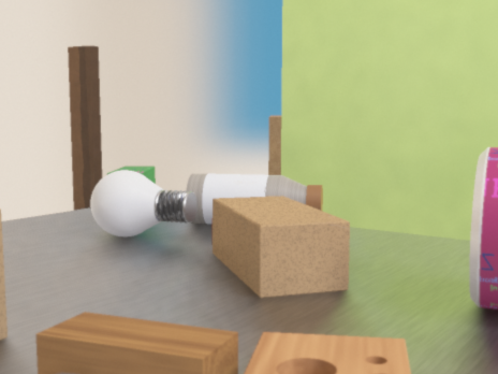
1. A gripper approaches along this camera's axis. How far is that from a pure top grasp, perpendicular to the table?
83°
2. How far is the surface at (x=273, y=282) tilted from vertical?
0°
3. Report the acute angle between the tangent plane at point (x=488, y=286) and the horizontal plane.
57°
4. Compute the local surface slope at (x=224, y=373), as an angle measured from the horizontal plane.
90°
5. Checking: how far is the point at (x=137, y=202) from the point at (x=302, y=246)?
0.19 meters
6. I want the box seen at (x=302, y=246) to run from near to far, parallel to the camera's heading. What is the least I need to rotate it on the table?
16°
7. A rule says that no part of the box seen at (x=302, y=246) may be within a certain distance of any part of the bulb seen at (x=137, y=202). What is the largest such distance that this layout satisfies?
0.05 meters
